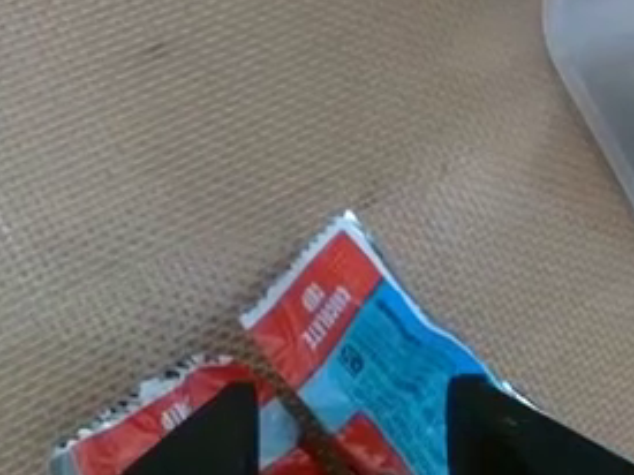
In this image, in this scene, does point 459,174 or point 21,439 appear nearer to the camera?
point 21,439

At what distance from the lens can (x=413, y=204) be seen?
6.21 inches

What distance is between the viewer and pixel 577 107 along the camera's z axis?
174 mm

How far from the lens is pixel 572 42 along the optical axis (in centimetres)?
16.7

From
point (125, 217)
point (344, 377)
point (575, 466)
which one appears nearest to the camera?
point (575, 466)

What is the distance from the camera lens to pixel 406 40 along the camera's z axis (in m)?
0.166

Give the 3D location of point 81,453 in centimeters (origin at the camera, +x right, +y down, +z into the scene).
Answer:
(-3.8, 3.5, 11.8)

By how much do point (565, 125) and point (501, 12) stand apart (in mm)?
30

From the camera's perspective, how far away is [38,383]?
12.5 cm

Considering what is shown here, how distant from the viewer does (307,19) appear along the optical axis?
0.159 meters

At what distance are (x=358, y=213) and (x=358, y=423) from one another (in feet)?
0.165

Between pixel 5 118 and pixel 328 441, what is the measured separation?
8.1cm

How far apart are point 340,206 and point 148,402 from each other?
5.5 cm

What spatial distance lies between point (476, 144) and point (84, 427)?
0.100m

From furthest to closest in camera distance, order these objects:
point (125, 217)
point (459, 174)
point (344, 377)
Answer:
point (459, 174)
point (125, 217)
point (344, 377)

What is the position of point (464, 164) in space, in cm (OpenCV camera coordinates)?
(3.2, -1.5, 16.4)

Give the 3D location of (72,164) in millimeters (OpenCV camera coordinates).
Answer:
(-45, -13, 135)

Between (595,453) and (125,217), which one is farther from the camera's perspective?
(125,217)

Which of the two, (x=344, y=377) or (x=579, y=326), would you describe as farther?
(x=579, y=326)

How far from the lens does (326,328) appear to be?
0.382ft

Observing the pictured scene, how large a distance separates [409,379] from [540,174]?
0.071 metres

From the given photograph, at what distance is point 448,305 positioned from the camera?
0.155 m

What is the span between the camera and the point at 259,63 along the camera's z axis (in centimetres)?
15.2
